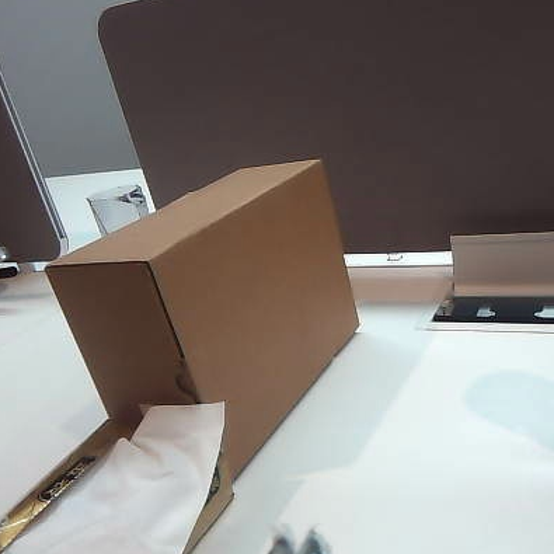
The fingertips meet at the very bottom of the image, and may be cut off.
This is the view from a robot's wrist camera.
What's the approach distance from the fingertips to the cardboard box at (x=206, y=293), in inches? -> Roughly 11.7 in.
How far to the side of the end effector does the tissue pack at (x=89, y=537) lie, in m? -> Looks like 0.142 m to the left.
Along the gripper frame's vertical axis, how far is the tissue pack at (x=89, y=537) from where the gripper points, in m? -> Move the gripper 0.211 m down.
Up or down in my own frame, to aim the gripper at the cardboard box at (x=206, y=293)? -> You'd move down.
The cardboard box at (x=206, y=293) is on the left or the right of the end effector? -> Left, that's it.
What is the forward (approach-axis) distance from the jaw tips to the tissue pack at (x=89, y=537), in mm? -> The tissue pack at (x=89, y=537): 163 mm.
